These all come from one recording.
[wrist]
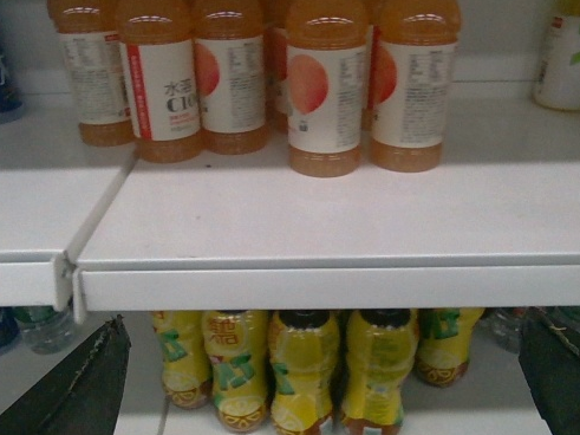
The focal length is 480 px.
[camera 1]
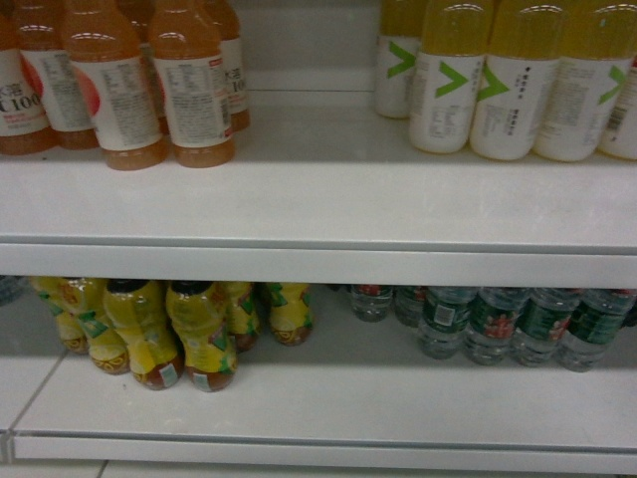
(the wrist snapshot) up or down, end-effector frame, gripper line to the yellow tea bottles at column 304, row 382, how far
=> Down: 27.5cm
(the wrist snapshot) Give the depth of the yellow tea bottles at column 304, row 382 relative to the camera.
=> 44.3cm
